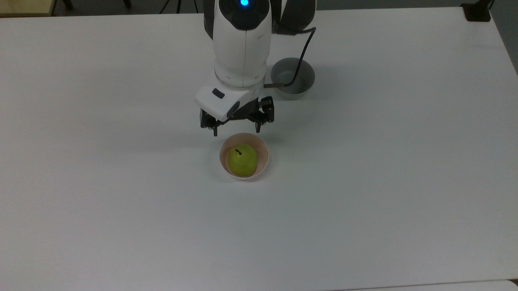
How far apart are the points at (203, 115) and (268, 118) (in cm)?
13.3
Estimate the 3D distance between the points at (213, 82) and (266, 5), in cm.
16.0
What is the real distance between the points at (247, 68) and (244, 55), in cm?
2.9
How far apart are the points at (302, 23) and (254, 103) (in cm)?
16.3
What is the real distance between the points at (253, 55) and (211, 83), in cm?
10.7
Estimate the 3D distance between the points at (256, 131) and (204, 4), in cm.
31.3
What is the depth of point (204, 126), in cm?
73.0
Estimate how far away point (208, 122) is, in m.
0.734
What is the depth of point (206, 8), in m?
0.546
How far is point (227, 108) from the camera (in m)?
0.581
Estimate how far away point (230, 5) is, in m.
0.479
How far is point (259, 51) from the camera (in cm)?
51.7
